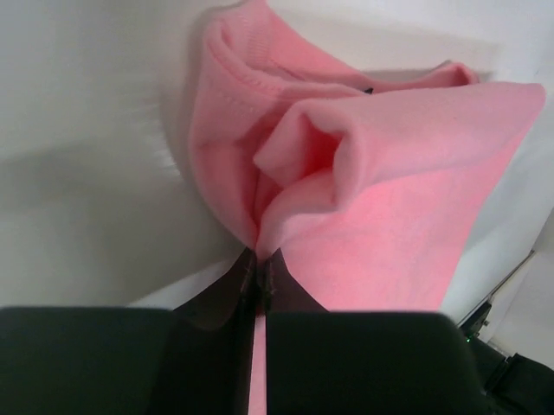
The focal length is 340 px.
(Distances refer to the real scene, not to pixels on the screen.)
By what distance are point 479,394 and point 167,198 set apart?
10.5cm

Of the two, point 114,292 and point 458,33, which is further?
point 458,33

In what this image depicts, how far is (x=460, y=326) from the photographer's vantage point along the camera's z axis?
1.750 ft

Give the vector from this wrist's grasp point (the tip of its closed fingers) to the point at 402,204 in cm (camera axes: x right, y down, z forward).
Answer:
(7.7, -2.0, 4.4)

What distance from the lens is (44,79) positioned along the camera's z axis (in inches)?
3.21

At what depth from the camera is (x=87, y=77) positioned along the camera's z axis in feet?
0.285

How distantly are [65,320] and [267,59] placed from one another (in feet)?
0.345

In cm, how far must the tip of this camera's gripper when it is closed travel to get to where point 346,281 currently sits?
6.4

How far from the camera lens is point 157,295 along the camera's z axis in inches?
5.20

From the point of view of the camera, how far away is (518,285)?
71.6 centimetres

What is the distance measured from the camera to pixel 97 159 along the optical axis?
3.81 inches

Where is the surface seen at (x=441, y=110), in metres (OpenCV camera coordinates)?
(0.072, -0.044, 0.147)

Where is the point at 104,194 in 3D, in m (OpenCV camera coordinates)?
(-0.052, -0.005, 0.103)

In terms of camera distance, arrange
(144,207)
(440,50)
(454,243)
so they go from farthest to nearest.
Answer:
(454,243) → (440,50) → (144,207)

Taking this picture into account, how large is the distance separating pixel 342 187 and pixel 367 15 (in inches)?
2.89

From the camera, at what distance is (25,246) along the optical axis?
0.095 m

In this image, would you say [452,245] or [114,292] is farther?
[452,245]

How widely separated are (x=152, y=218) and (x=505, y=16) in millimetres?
237

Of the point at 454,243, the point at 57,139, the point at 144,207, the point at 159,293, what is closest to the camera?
the point at 57,139

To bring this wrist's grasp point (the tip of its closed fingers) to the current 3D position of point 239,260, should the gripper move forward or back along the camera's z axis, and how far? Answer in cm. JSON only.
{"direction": "back", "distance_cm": 2.8}

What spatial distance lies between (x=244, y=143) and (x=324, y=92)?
3.7 cm

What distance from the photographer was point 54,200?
94 millimetres

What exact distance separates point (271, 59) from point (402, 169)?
0.223 ft

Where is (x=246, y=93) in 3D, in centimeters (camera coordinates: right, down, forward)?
(-1.0, -3.8, 11.0)

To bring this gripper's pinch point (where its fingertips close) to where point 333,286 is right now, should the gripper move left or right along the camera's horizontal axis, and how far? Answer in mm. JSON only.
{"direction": "right", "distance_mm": 37}

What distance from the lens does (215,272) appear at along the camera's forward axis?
14.6 cm

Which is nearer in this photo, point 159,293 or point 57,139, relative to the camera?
point 57,139
